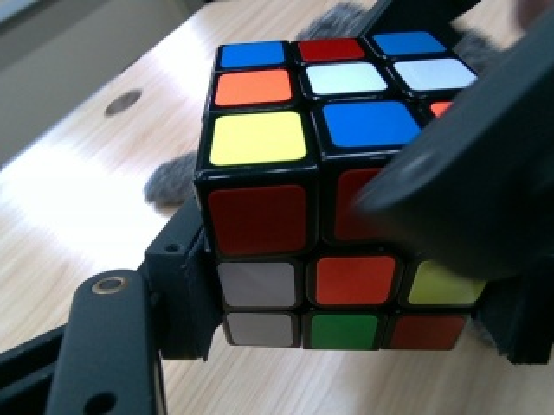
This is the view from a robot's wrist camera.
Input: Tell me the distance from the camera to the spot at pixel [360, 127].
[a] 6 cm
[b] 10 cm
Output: a
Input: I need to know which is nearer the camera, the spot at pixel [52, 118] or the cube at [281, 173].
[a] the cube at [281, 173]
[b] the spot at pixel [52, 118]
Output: a
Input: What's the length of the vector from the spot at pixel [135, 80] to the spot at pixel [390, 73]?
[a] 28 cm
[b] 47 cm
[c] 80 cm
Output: b
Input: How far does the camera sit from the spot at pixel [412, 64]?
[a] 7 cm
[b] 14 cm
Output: a
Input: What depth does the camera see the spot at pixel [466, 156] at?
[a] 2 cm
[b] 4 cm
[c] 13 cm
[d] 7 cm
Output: b
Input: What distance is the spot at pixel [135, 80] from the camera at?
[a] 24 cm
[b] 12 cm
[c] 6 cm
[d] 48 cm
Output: d
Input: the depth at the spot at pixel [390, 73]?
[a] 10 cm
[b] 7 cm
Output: b
